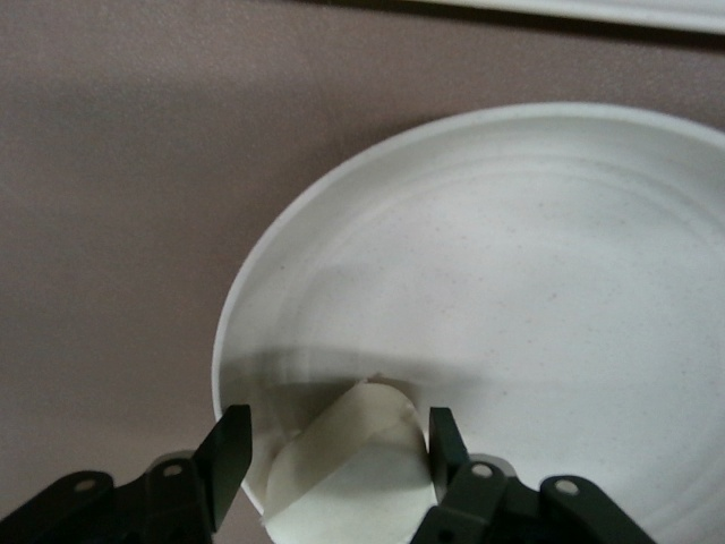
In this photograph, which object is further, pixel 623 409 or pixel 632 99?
pixel 623 409

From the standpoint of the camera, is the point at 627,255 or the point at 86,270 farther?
the point at 86,270

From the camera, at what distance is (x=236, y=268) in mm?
156

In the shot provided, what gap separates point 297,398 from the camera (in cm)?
16.4

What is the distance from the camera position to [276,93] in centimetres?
13.2

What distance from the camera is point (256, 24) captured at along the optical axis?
125 mm

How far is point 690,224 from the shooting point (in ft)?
0.421

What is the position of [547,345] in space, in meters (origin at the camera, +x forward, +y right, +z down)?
(0.150, 0.062, 0.023)

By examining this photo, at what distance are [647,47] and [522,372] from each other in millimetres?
104

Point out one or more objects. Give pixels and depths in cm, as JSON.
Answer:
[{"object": "plate", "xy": [521, 285], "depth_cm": 14.3}, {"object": "pale half-round bun", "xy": [352, 465], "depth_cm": 13.2}]

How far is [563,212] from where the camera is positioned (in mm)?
132

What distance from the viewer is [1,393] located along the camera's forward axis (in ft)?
0.637

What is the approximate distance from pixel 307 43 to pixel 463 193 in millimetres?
63

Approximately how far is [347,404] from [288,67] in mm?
109

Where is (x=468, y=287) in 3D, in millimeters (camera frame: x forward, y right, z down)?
(145, 34, 3)

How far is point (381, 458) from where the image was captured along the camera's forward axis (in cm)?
13.2

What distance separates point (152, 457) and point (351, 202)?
0.155 m

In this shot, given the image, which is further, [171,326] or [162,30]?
[171,326]
